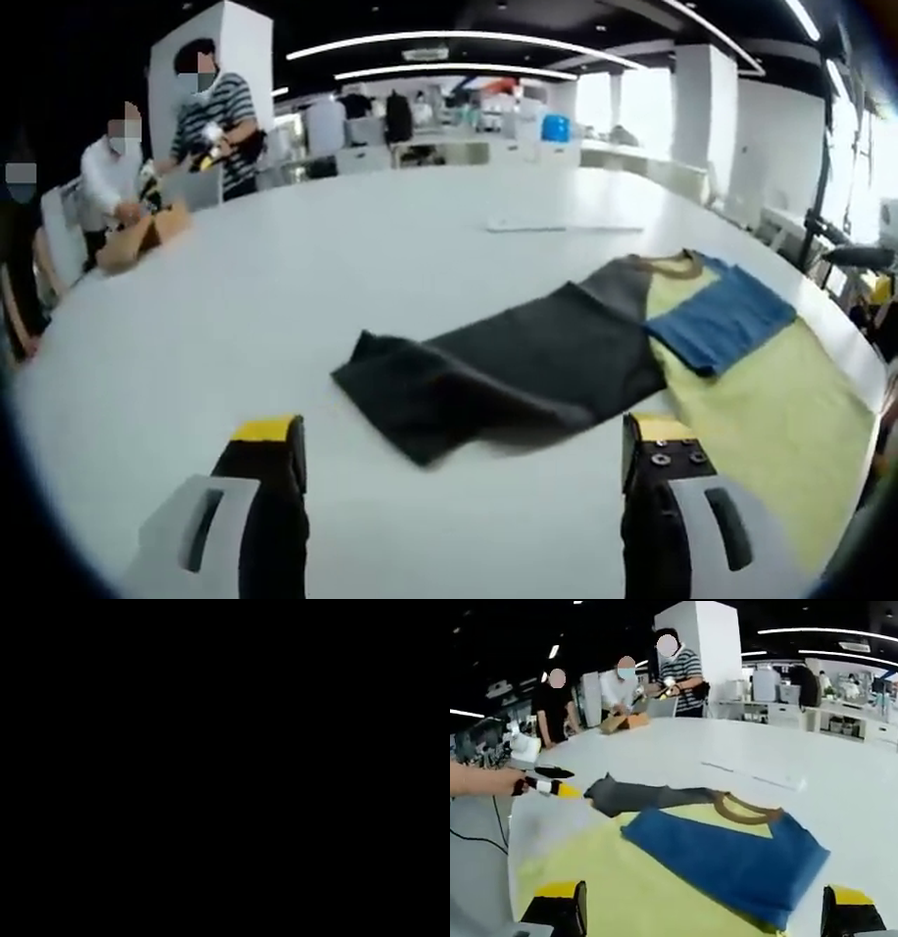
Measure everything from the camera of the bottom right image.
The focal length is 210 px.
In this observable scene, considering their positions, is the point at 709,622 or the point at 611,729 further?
the point at 709,622

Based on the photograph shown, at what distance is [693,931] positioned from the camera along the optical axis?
16.6 centimetres

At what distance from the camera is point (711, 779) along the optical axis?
487 millimetres

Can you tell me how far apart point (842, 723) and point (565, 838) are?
484.4 centimetres

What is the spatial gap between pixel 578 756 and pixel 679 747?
1.623 feet

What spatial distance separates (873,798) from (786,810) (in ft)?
0.742

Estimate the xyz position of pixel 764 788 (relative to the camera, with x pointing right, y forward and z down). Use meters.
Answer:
(0.192, 0.412, 0.040)

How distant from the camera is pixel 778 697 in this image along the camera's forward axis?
2119 millimetres

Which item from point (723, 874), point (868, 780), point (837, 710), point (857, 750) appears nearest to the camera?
point (723, 874)

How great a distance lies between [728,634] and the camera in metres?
2.671

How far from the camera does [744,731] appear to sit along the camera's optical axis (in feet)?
3.017

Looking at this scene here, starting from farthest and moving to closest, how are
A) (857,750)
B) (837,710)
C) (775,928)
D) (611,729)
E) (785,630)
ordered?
(785,630)
(837,710)
(611,729)
(857,750)
(775,928)

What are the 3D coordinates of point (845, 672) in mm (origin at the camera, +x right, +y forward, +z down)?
(4230, 3530, -2688)

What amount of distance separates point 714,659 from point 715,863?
2.974 metres

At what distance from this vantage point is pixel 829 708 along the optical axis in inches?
69.03

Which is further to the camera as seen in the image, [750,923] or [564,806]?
[564,806]

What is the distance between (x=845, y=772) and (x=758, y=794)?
289 millimetres

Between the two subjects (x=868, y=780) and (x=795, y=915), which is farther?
(x=868, y=780)

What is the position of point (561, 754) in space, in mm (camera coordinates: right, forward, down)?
(-650, 1068, -96)

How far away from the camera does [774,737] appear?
764 millimetres

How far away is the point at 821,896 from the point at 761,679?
246.4cm

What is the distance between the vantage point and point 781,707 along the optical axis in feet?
6.610

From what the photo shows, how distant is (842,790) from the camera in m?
0.345
